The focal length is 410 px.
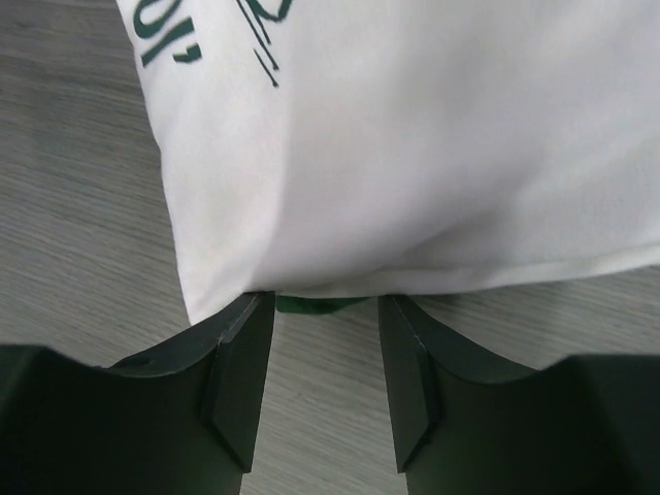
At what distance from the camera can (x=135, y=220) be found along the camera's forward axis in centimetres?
18.6

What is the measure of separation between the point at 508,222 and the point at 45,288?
23.0 centimetres

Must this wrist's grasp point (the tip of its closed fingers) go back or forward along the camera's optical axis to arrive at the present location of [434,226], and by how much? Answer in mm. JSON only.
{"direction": "back", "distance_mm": 34}

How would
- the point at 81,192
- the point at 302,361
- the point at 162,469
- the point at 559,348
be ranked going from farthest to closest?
the point at 81,192 > the point at 302,361 > the point at 559,348 > the point at 162,469

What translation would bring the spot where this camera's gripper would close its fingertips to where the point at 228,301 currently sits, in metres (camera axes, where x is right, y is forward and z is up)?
(-0.032, -0.014, 0.000)

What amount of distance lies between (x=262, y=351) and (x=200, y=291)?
0.101ft

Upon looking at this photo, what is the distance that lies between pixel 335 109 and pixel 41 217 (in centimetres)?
18.2

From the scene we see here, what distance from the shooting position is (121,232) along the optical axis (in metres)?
0.190

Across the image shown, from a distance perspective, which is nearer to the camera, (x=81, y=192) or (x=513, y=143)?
(x=513, y=143)

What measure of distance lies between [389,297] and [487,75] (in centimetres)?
7.0

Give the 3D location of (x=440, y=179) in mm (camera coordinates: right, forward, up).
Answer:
(29, 109, 18)

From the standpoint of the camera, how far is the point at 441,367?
7.3 cm

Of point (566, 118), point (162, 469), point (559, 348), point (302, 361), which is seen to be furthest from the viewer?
point (302, 361)

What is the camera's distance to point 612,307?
126mm

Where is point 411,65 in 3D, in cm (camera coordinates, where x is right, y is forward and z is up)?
(2.0, 10.1, 4.6)

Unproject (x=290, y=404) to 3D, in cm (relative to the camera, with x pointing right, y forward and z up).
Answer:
(-1.8, 17.5, -6.8)

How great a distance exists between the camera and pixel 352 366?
0.529ft

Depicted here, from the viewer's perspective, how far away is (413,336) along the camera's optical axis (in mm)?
94

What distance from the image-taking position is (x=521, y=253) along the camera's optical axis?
0.120 metres

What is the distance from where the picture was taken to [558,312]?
0.433 feet

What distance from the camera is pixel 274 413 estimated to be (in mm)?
178

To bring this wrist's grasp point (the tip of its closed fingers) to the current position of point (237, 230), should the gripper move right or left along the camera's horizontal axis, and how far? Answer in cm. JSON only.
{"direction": "left", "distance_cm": 2.7}

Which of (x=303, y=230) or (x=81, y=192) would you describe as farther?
(x=81, y=192)

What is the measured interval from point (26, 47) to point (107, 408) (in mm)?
217

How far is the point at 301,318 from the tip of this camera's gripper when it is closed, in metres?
0.022

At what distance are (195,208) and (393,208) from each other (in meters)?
0.065

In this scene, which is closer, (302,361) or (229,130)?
(229,130)
